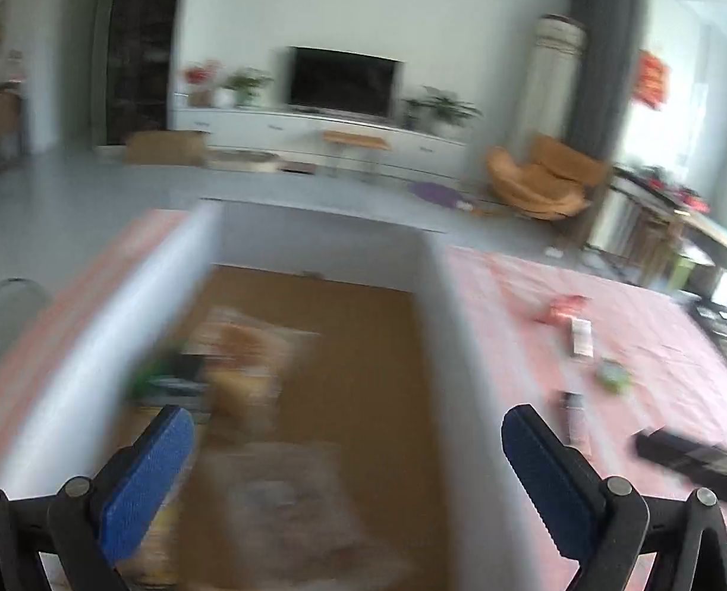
- How far from the spot at x=85, y=474 is the spot at x=415, y=169? Answer in m.
- Best guess: 2.926 m.
- What's the distance to the spot at x=415, y=169 from the camera position? Answer in m.
- The spot at x=415, y=169 sits about 2.807 m away.
- Roughly how far is the spot at x=106, y=420 from the spot at x=442, y=63 in the actual scene? Answer in m.
- Approximately 3.136 m.
- How far does the spot at x=442, y=63 lie from the point of view of this shot? Answer in m.
- Close to 2.501 m.
- Find the real distance, not the image one, between the spot at x=329, y=389 and the spot at x=405, y=384. Answer in m.
- Looks like 0.079 m.
- How far does the camera sit from the spot at x=231, y=84? Answer in m.
- 2.514 m or so.
- Camera distance of the spot at x=85, y=474? Answer in m.
- Roughly 0.188 m from the viewpoint.
- What's the range from the camera to the spot at x=106, y=420? Answer in m.
- I'd say 0.223 m.
